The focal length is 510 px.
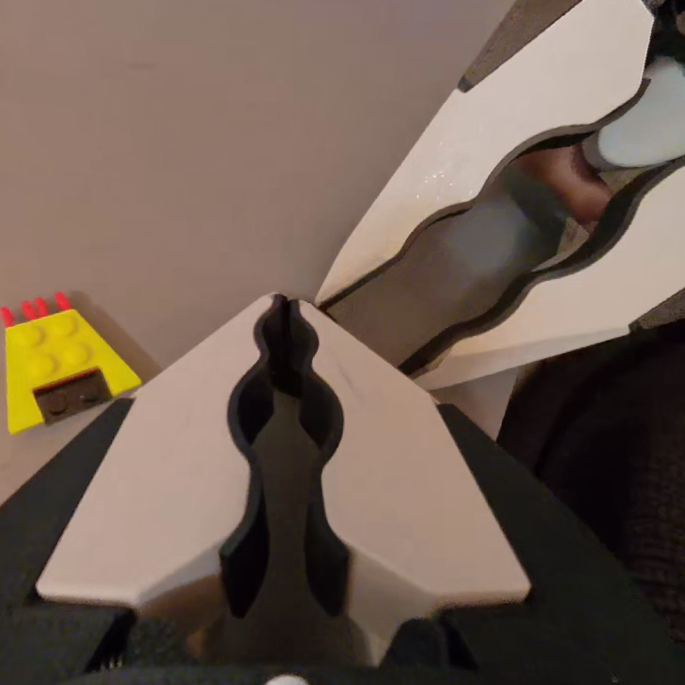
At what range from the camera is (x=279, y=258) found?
0.564 feet

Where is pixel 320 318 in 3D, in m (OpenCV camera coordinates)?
(-0.006, -0.005, 0.123)

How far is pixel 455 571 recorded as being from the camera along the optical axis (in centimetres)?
6.8

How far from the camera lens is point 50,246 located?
13.4cm

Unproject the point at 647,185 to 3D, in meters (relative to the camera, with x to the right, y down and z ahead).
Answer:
(0.070, -0.036, 0.130)

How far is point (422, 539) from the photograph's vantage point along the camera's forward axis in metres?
0.07

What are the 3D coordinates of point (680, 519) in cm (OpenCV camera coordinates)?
(10.0, 5.4, 16.3)

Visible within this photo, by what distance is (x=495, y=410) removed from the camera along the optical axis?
202mm

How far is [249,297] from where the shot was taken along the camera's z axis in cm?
16.2

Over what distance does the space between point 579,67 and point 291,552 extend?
14.3 cm

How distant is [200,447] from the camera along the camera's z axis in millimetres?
84

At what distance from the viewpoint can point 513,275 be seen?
0.763ft

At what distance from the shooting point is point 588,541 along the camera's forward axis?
0.07m
